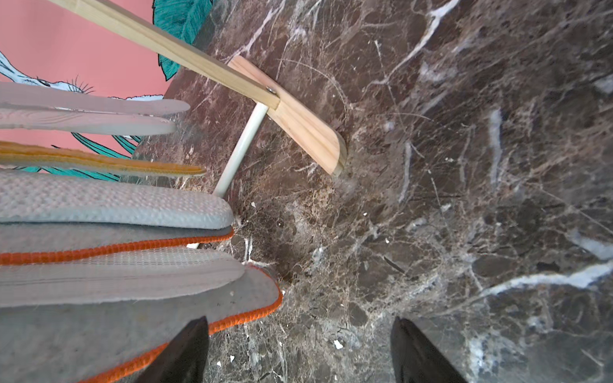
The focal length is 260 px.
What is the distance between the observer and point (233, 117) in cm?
34.3

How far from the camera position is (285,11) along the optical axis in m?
0.29

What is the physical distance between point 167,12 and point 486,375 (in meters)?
0.58

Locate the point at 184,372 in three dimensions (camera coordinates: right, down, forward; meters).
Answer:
(-0.035, 0.048, 0.075)

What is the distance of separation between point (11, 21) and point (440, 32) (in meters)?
0.57

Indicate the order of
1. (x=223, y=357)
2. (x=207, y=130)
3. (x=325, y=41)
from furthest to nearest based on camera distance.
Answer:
(x=207, y=130)
(x=223, y=357)
(x=325, y=41)

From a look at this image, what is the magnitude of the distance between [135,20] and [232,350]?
0.31 meters

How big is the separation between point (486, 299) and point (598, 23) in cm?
15.1

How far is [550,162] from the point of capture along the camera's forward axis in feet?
0.49

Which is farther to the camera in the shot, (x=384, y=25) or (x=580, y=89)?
(x=384, y=25)

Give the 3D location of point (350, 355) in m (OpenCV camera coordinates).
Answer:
(0.034, 0.120, 0.212)

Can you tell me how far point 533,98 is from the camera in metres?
0.15

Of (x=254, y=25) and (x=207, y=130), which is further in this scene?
(x=207, y=130)

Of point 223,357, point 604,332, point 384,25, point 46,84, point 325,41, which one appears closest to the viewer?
point 604,332

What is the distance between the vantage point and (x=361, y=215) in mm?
215

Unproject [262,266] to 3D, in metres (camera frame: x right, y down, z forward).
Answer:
(-0.048, 0.075, 0.282)

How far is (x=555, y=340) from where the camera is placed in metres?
0.14

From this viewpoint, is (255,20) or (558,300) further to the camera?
(255,20)

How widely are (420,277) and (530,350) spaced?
61 mm

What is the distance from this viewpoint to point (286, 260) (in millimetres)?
262

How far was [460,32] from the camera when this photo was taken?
181mm

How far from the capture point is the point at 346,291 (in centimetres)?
21.8

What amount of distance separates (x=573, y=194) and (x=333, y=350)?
7.33 inches
